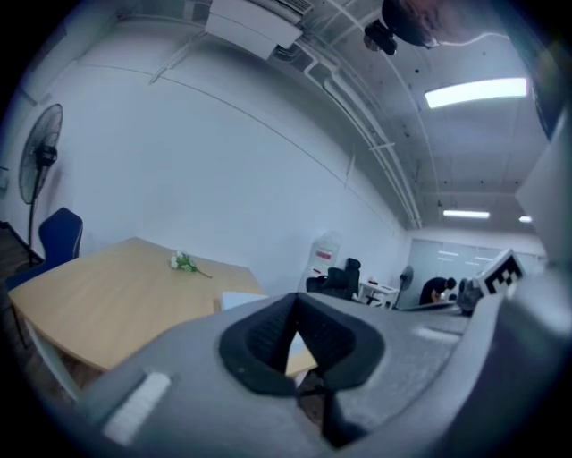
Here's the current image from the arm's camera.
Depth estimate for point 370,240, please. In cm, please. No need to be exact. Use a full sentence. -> From where the picture was taken, point 370,240 is about 270 cm away.
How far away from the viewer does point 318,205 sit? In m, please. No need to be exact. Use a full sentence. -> The range from the camera to point 318,205 is 1.82 m.
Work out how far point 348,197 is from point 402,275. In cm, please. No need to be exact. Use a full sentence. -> Between point 348,197 and point 402,275, the distance is 402 cm.
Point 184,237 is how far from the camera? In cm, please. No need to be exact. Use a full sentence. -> Relative to the camera, point 184,237 sits at a depth of 102 cm.
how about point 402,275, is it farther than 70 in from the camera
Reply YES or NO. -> YES.
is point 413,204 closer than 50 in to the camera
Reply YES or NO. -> NO.
